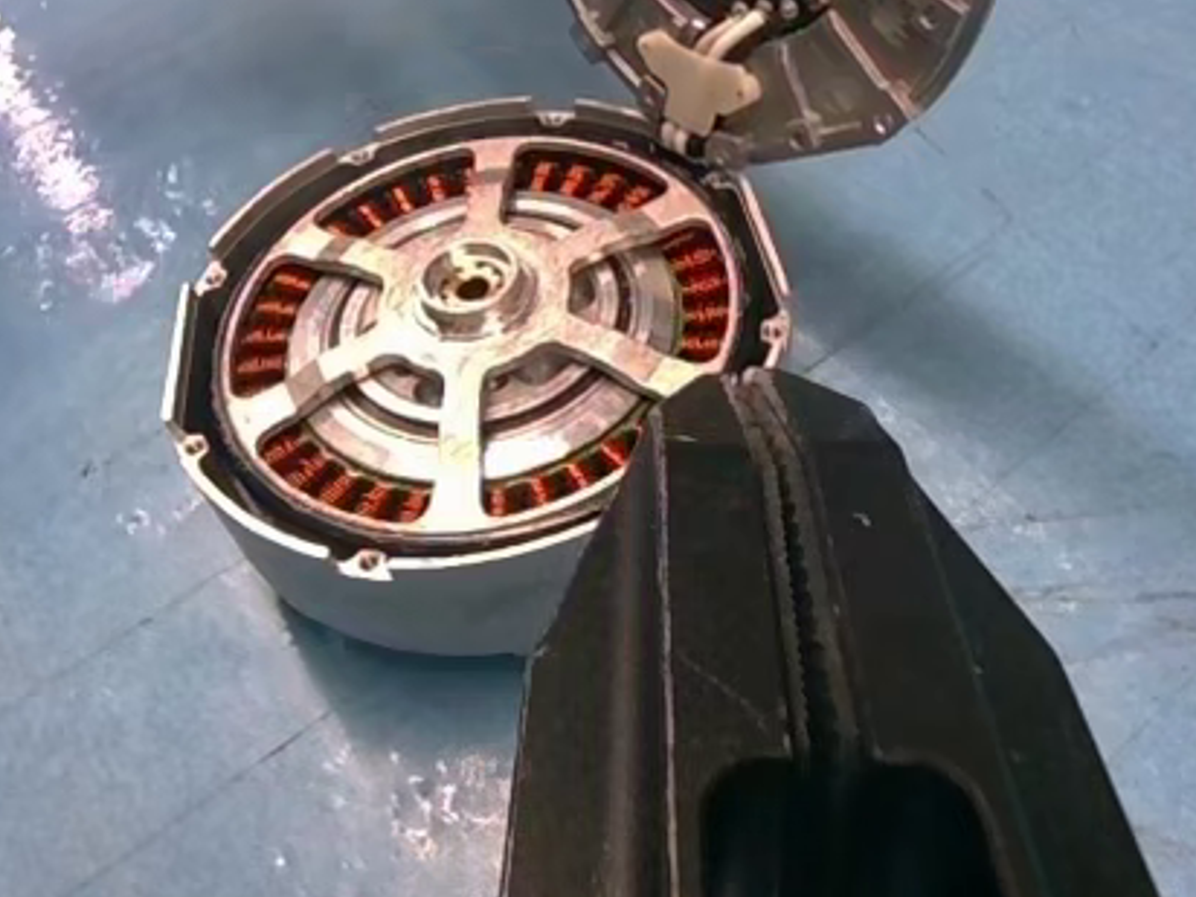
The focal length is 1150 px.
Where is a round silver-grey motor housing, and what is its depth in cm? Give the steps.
Pixel: (433, 335)
Opposite edges: (262, 573), (645, 125)
Apparent span = √((645 − 262)² + (573 − 125)²) = 589 px
True span ≈ 9.8 cm
Distance from the camera = focal length × true span / apparent span = 1150 × 9.8 / 589 = 19.1 cm
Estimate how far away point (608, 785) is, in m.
0.061
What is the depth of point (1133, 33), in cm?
25.6
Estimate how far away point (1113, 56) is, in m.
0.251
